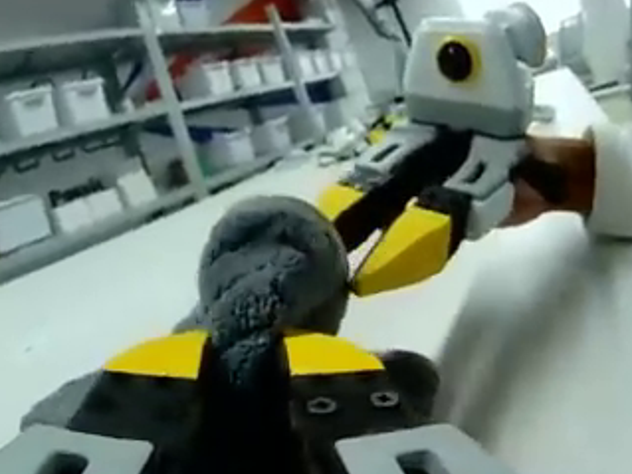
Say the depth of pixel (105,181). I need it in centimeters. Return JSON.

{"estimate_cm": 270.8}

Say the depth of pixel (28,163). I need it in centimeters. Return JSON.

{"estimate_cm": 223.5}

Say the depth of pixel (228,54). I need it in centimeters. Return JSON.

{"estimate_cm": 369.3}

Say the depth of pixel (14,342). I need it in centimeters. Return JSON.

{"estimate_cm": 44.4}

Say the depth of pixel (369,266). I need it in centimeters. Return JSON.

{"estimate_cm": 17.7}

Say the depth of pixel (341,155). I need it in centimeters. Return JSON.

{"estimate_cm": 122.3}

